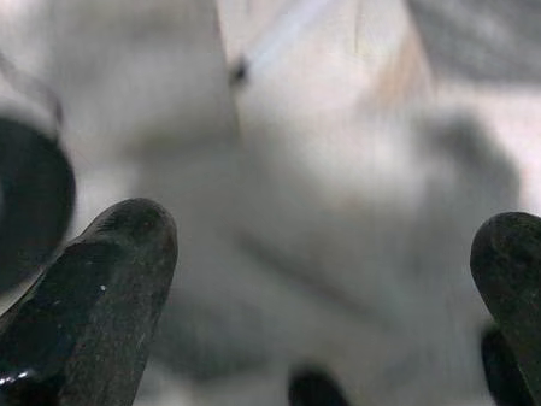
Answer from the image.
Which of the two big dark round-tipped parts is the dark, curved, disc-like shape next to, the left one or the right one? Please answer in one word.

Left

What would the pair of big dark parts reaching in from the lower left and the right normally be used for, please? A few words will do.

Grasping and holding things

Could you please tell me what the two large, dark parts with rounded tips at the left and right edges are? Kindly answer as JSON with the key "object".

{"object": "gripper fingers"}

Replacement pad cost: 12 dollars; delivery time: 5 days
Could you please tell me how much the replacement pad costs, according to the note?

12 dollars

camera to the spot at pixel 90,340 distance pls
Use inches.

Around 2.5 inches.

